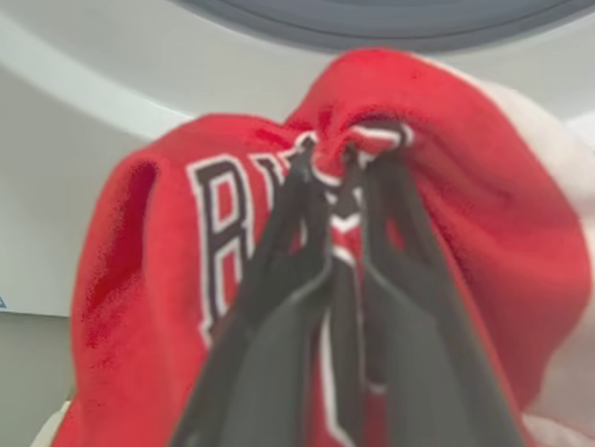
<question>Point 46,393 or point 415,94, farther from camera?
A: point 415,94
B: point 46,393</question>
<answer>B</answer>
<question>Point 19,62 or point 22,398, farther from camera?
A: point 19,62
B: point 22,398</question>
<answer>B</answer>
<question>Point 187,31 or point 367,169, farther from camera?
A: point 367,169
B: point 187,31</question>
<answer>B</answer>
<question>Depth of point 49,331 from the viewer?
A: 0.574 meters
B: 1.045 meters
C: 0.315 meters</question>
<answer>A</answer>
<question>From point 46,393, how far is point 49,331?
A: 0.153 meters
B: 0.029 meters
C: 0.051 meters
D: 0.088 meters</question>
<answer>C</answer>
